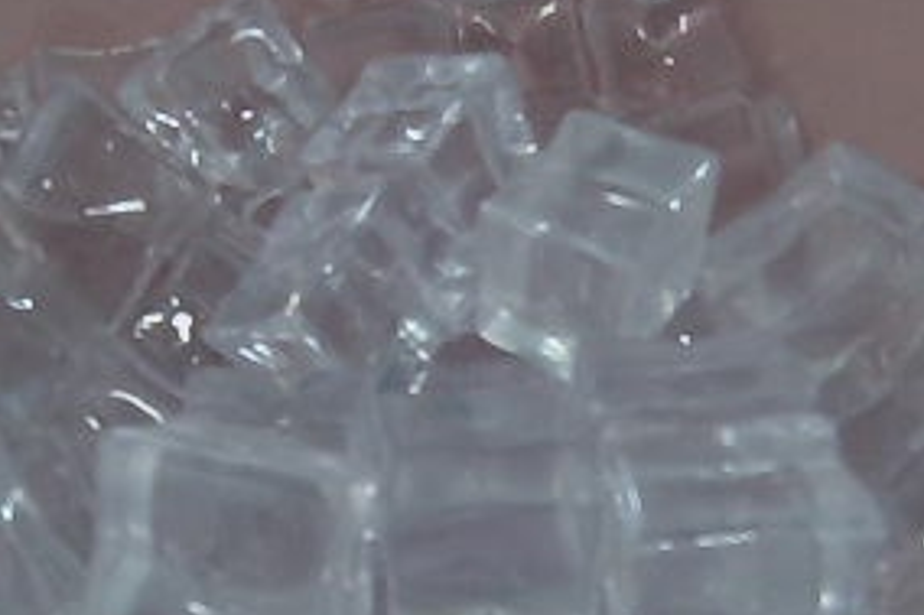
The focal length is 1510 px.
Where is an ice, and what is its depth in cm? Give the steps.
Location: (584, 245)
Opposite edges: (482, 210), (691, 283)
Span in pixels = sqrt((691 - 482)^2 + (283 - 210)^2) = 221 px
Physical span: about 2.8 cm
Distance from the camera = focal length * physical span / span in pixels = 1510 * 2.8 / 221 = 19.1 cm
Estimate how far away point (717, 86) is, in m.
0.214
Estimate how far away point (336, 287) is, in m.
0.186
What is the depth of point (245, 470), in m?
0.163
